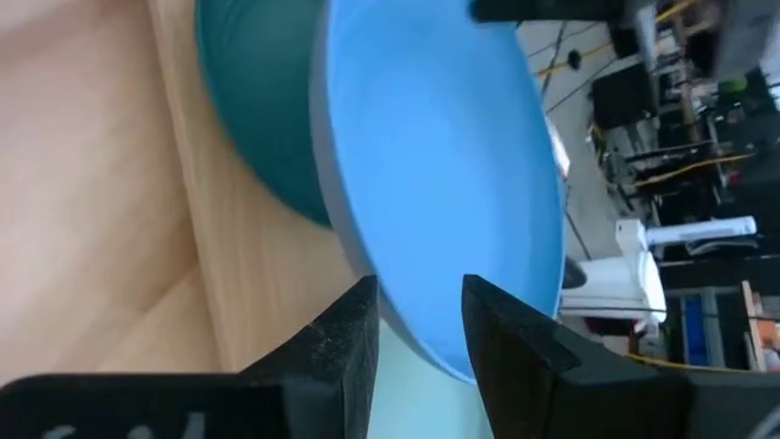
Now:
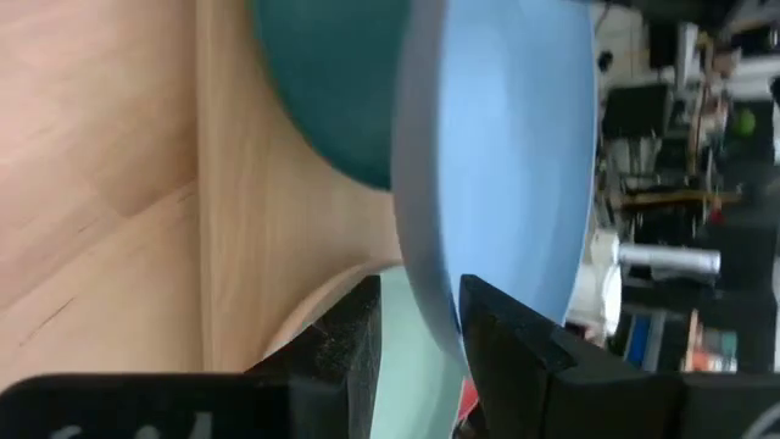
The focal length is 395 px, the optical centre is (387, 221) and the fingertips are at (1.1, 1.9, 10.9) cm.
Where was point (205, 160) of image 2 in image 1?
[203, 244]
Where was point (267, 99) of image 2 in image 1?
[248, 181]
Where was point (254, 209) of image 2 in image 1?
[256, 281]
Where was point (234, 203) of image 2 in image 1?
[236, 277]
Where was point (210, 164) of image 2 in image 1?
[208, 247]
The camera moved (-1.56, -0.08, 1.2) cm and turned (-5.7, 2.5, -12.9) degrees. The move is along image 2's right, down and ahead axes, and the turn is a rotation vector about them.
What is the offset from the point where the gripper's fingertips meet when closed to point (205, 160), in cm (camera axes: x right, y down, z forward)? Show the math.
Same point in image 1: (203, 244)
Lens distortion: small
With the camera's turn undone = (203, 244) rotated by (5.7, -2.5, 12.9) degrees = (185, 160)
Parallax in x = 185 - 205 = -20 px
Pixels from centre = 185 - 387 = -202 px
Depth = (focal length * move right - pixels from centre * move ahead) / parallax = (395 * (-1.56) - (-202) * 1.2) / (-20) = (-616.2 - (-242.4)) / (-20) = -373.8 / (-20) = 18.7 cm
Right of the camera = (x - centre x) * depth / focal length = (205 - 387) * 18.7 / 395 = -8.6 cm
Down from the camera = (y - centre y) * depth / focal length = (160 - 221) * 18.7 / 395 = -2.9 cm
From the fingertips = (right, down, depth) - fingertips = (-8.6, -2.9, 18.7) - (1.1, 1.9, 10.9) = (-9.7, -4.8, 7.8) cm
If I closed now, would that point be between the fingertips? no
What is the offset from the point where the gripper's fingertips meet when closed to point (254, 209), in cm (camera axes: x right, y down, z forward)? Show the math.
Same point in image 1: (256, 281)
Lens distortion: small
With the camera's turn undone = (256, 281) rotated by (5.7, -2.5, 12.9) degrees = (232, 209)
Parallax in x = 232 - 254 = -22 px
Pixels from centre = 232 - 387 = -155 px
Depth = (focal length * move right - pixels from centre * move ahead) / parallax = (395 * (-1.56) - (-155) * 1.2) / (-22) = (-616.2 - (-186)) / (-22) = -430.2 / (-22) = 19.6 cm
Right of the camera = (x - centre x) * depth / focal length = (254 - 387) * 19.6 / 395 = -6.6 cm
Down from the camera = (y - centre y) * depth / focal length = (209 - 221) * 19.6 / 395 = -0.6 cm
From the fingertips = (right, down, depth) - fingertips = (-6.6, -0.6, 19.6) - (1.1, 1.9, 10.9) = (-7.7, -2.5, 8.7) cm
If I closed now, would that point be between the fingertips? no
